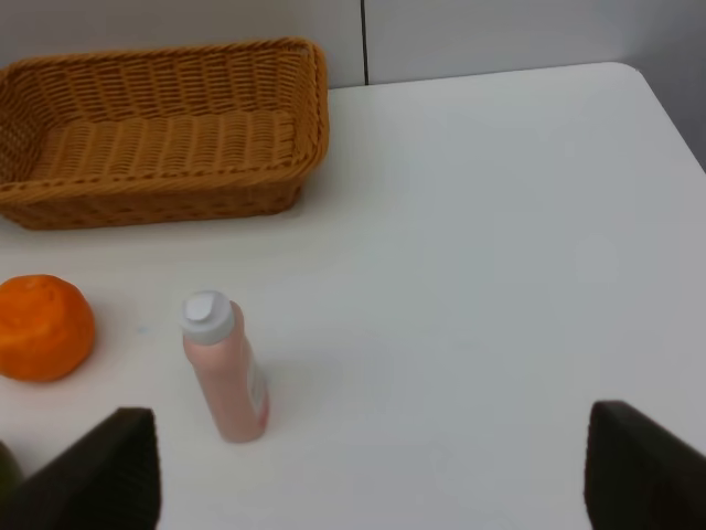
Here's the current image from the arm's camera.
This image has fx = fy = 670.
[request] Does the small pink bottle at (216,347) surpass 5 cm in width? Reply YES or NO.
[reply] NO
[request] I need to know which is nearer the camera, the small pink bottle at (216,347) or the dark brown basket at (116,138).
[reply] small pink bottle
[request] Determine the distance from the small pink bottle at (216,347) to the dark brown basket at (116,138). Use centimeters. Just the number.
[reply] 36.1
